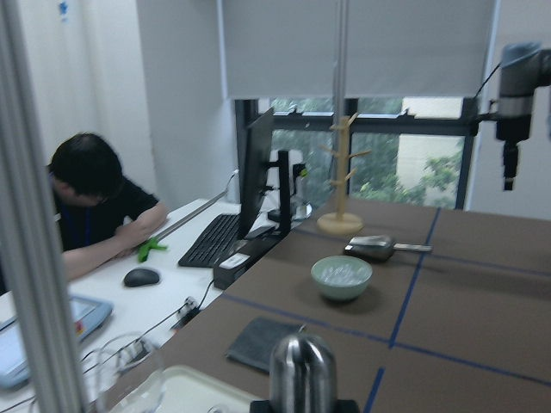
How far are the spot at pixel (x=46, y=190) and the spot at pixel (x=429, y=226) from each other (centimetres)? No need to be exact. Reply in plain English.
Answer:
Close to 98 centimetres.
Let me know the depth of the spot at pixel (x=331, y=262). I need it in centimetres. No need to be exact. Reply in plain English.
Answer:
90 centimetres from the camera.
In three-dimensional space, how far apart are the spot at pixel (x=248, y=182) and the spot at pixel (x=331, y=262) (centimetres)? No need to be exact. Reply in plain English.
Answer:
Approximately 30 centimetres.
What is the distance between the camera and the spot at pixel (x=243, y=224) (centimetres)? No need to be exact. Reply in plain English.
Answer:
Somewhere near 106 centimetres.
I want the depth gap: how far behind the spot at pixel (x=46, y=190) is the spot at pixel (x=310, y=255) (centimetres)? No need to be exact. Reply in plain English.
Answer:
It's 60 centimetres deeper.
